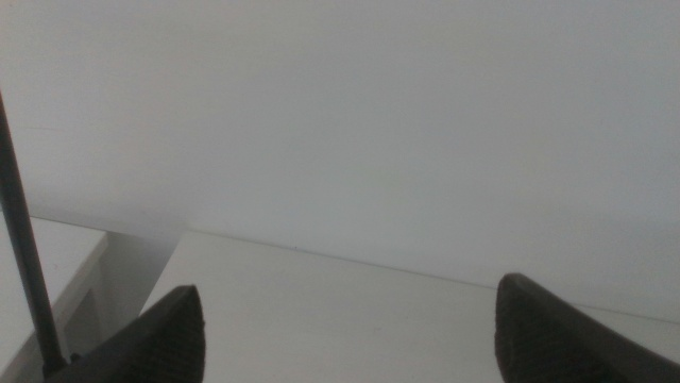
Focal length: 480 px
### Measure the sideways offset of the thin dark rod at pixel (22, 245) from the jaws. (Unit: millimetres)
Left by 253 mm

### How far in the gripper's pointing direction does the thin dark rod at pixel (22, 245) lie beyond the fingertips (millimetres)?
240 mm

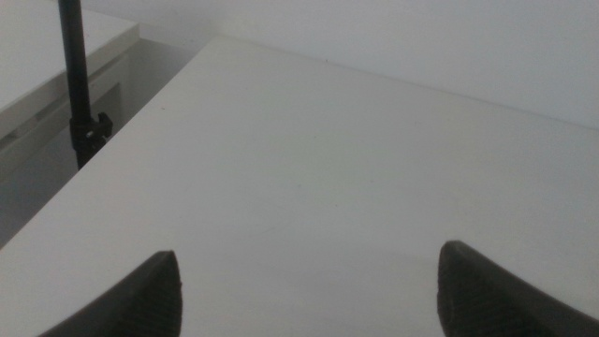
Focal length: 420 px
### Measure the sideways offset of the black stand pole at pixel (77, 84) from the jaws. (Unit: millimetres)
Left by 199 mm

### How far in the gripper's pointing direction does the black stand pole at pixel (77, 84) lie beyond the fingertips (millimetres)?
279 mm

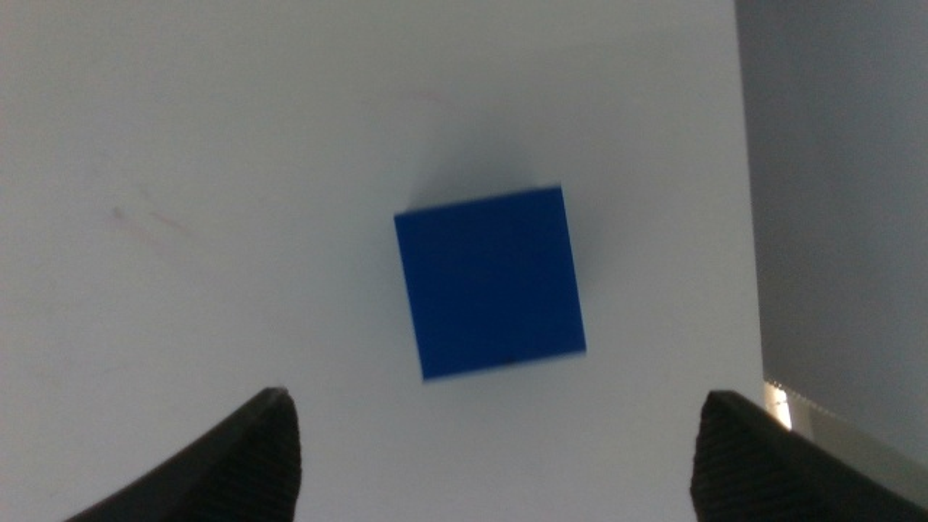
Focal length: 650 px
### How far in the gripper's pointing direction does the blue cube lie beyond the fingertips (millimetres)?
75 mm

